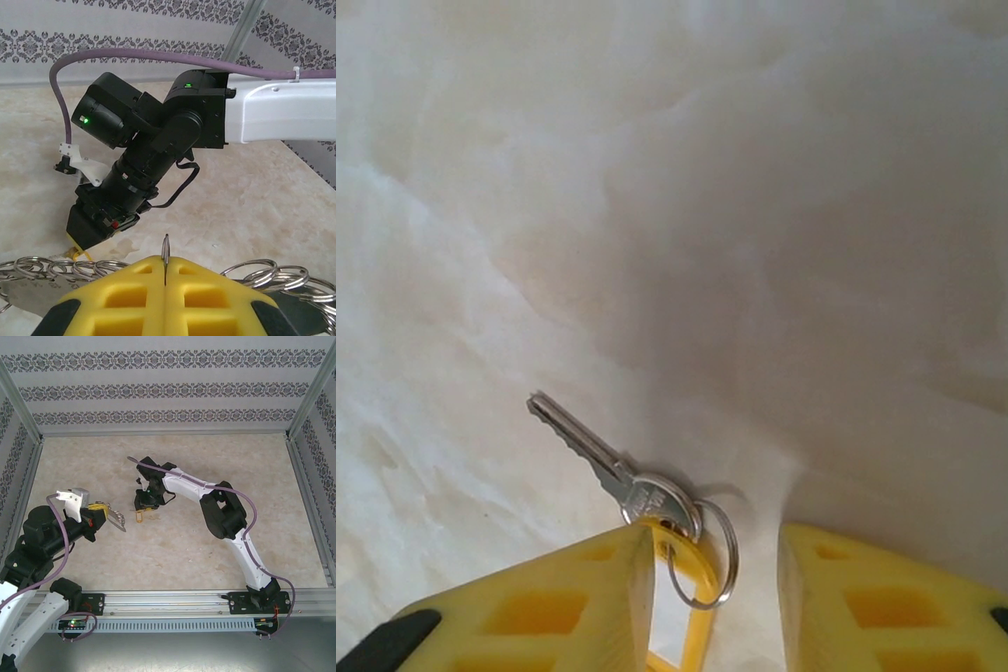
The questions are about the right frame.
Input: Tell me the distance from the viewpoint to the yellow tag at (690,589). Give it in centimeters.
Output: Close to 10.3 centimeters.
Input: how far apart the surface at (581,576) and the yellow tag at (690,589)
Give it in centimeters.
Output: About 3.6 centimeters, straight-line.
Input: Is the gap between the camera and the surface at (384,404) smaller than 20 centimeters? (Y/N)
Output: Y
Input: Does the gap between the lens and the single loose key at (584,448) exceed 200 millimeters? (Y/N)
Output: N
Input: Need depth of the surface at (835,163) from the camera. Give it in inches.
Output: It's about 2.7 inches away.
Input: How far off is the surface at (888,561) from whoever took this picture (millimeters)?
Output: Approximately 73 millimeters.
